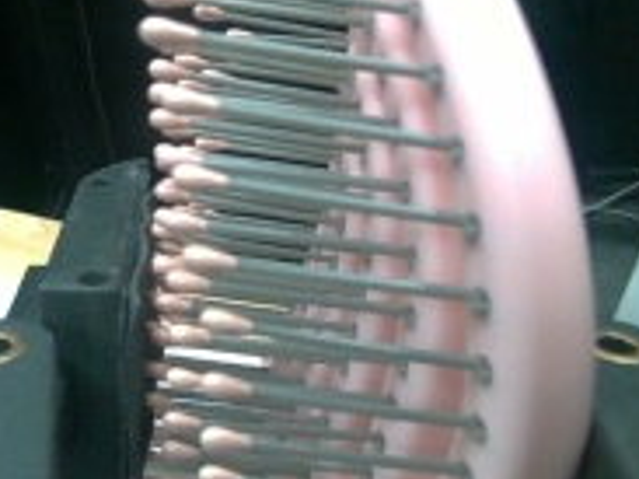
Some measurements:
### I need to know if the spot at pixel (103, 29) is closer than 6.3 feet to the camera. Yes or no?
yes

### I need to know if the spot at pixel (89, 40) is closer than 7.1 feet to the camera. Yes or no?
yes

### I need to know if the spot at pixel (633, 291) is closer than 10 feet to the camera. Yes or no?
yes

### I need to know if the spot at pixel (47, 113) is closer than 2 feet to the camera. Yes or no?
no

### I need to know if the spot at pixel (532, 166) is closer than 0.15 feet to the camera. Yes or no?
no

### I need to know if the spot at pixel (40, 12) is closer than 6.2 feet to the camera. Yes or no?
yes

